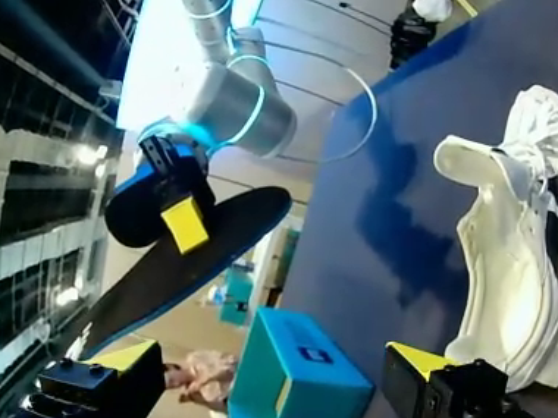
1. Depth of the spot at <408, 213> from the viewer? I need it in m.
0.486 m.
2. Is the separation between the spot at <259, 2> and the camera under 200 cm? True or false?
true
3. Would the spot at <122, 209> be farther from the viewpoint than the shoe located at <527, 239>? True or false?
true
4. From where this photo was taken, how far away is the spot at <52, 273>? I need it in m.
Roughly 4.938 m.
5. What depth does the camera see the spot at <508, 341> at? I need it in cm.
Looks like 16.3 cm.
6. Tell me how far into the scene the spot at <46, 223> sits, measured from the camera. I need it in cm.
That's 455.1 cm.
